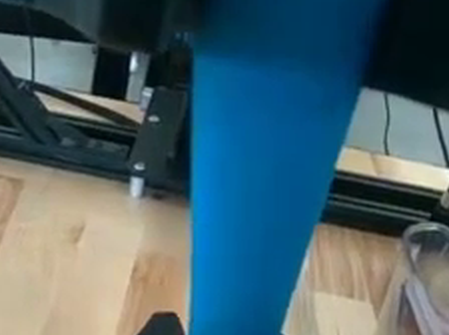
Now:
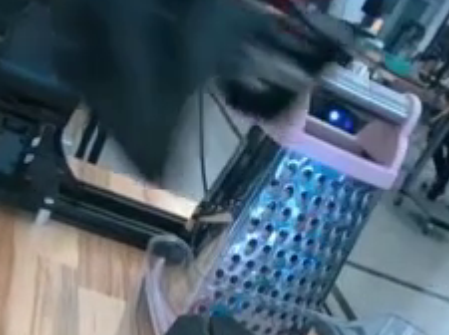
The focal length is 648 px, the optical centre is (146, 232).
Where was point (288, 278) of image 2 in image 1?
out of view
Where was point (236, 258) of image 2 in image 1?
out of view
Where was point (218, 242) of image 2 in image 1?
out of view
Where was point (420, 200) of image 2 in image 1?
out of view
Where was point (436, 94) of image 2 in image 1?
out of view
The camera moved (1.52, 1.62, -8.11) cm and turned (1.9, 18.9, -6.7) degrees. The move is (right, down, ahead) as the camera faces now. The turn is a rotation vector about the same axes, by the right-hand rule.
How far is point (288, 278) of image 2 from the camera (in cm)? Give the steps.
Match in image 1: out of view, so can't triangulate
Depth ≈ 54.0 cm
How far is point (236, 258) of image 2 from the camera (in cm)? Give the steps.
Match in image 1: out of view, so can't triangulate
Depth ≈ 52.7 cm
